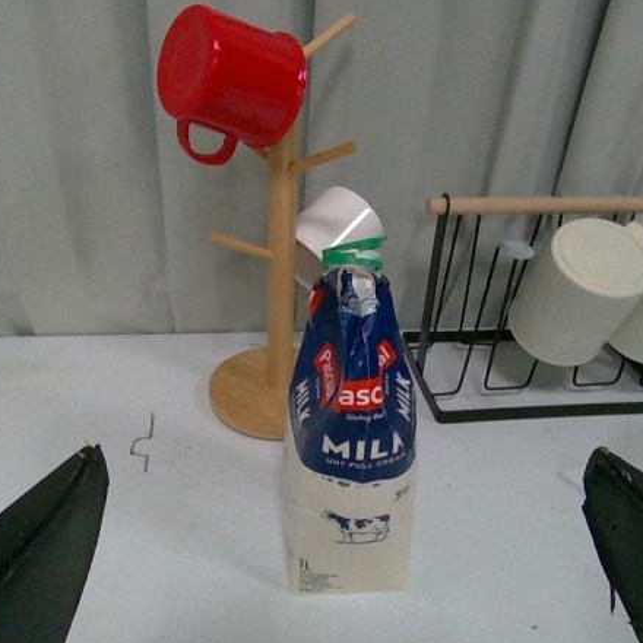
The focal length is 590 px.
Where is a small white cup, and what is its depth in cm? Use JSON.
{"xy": [338, 218], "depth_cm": 46.6}
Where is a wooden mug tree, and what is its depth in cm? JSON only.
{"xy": [247, 389], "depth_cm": 51.7}
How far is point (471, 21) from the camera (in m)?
0.45
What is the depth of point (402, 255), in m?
0.56
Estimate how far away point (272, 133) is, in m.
0.38
